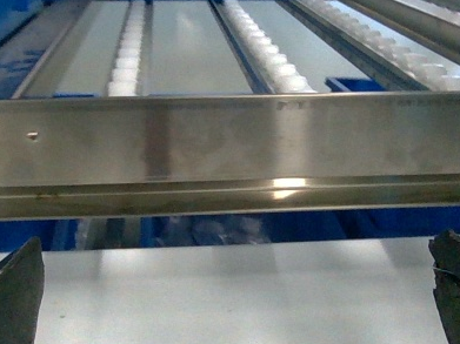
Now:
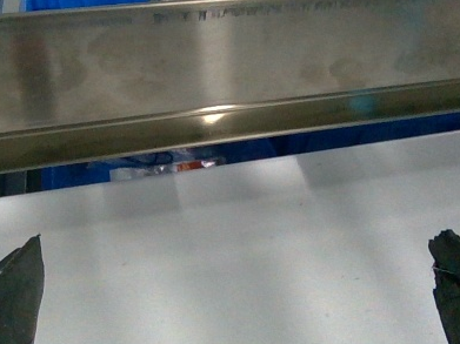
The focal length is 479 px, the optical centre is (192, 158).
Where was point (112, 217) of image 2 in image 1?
[220, 273]
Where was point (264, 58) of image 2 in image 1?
[358, 140]
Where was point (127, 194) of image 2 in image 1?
[233, 256]
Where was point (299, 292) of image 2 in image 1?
out of view
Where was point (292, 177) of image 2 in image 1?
[377, 256]
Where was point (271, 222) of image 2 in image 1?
[358, 291]
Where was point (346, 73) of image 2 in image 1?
[426, 158]
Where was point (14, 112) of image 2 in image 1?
[170, 167]
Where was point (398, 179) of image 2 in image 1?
out of view
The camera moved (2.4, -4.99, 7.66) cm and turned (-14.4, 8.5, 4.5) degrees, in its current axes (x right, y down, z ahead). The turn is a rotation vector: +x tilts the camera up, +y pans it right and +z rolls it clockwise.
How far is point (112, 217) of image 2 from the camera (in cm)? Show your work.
Same point in image 1: (220, 273)
Lens distortion: small
Without the rotation = (220, 273) rotated by (14.4, -8.5, -4.5) degrees = (153, 151)
Shift in y = 151 − 217 = -66 px
Pixels from centre = 151 − 158 = -7 px
Depth = (focal length × move down − pixels from centre × move ahead) / shift = (479 × (-4.99) − (-7) × 7.66) / (-66) = (-2390.21 − (-53.62)) / (-66) = -2336.59 / (-66) = 35.4 cm
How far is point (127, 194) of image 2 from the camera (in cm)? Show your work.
Same point in image 1: (233, 256)
Lens distortion: small
Without the rotation = (233, 256) rotated by (14.4, -8.5, -4.5) degrees = (164, 133)
Shift in y = 133 − 194 = -61 px
Pixels from centre = 133 − 158 = -25 px
Depth = (focal length × move down − pixels from centre × move ahead) / shift = (479 × (-4.99) − (-25) × 7.66) / (-61) = (-2390.21 − (-191.5)) / (-61) = -2198.71 / (-61) = 36.0 cm
